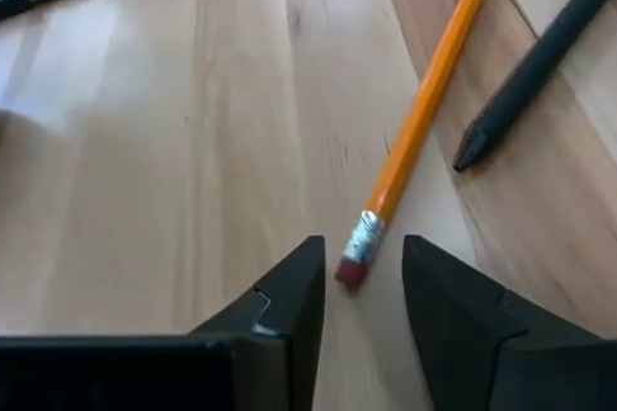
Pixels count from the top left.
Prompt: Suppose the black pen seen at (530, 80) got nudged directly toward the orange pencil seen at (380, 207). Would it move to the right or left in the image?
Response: Left.

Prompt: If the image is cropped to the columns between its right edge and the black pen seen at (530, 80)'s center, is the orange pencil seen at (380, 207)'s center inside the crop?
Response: No.

